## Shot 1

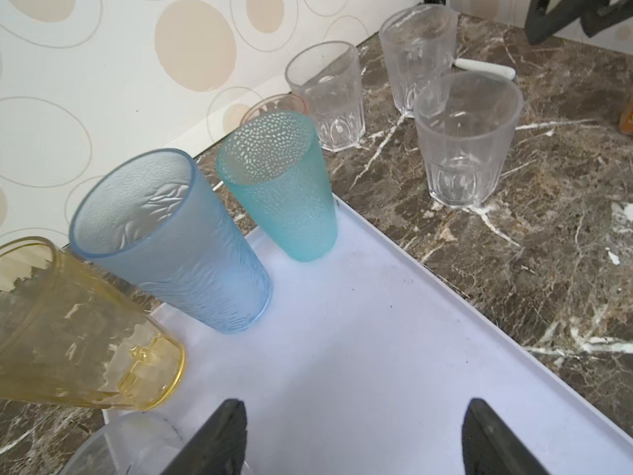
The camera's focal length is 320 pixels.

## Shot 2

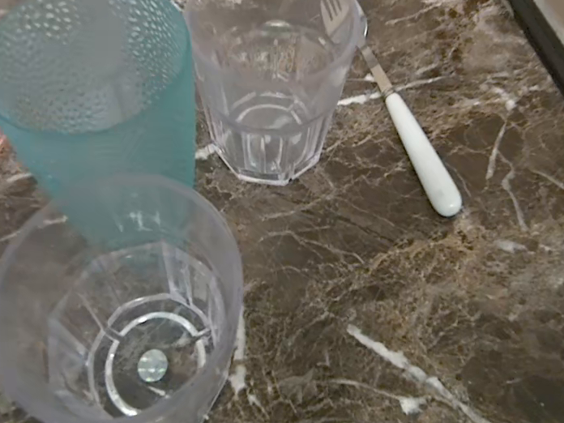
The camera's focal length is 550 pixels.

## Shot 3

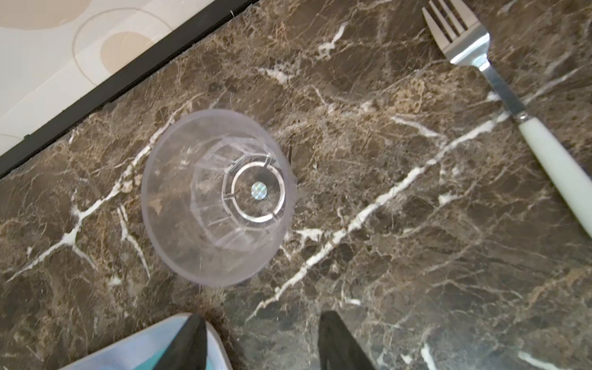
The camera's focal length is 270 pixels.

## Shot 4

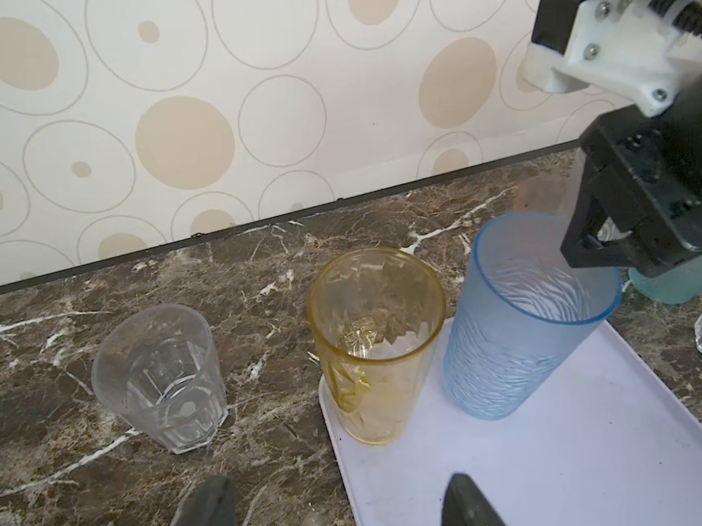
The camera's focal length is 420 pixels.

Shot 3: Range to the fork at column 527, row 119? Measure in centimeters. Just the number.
18.9
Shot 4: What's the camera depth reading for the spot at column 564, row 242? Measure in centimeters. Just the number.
27.0
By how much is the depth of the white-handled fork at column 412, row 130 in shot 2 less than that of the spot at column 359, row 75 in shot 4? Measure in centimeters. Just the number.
16.1
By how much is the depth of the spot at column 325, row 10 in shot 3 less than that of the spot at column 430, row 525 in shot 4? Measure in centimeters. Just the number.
8.6
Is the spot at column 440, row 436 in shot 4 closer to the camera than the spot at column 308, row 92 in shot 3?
no
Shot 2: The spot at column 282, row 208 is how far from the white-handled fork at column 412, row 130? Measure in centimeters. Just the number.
8.9
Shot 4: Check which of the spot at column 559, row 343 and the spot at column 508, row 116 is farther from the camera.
spot at column 508, row 116
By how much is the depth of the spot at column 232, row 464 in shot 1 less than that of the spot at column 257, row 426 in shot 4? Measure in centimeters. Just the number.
26.4
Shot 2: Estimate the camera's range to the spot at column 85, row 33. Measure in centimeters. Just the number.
20.8
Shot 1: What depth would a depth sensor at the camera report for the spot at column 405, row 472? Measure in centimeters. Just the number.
20.6
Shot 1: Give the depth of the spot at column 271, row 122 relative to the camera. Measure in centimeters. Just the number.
27.0
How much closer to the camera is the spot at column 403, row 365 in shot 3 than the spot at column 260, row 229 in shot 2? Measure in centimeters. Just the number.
9.1
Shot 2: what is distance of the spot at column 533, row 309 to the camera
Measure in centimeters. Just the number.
28.3
